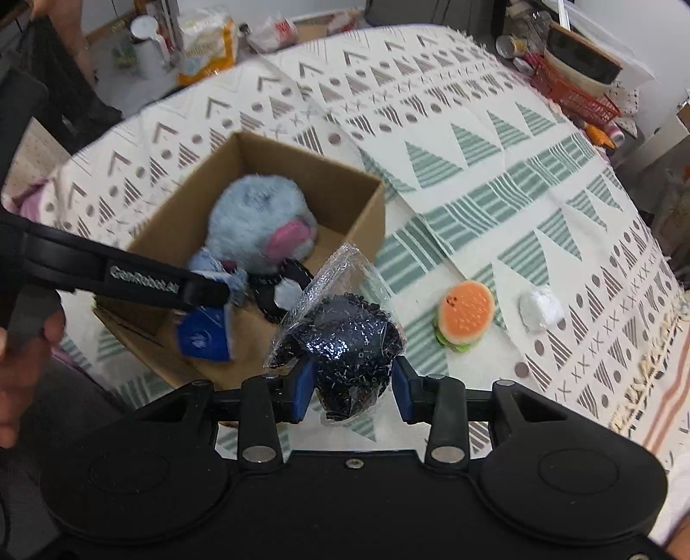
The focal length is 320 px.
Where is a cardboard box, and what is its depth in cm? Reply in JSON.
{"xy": [343, 197], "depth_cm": 27.3}
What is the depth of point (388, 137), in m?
0.39
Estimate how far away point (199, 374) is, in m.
0.26
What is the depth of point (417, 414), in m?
0.09
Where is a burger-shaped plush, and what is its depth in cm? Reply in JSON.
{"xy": [465, 308], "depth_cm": 27.6}
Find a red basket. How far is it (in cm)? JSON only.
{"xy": [597, 111], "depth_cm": 44.2}
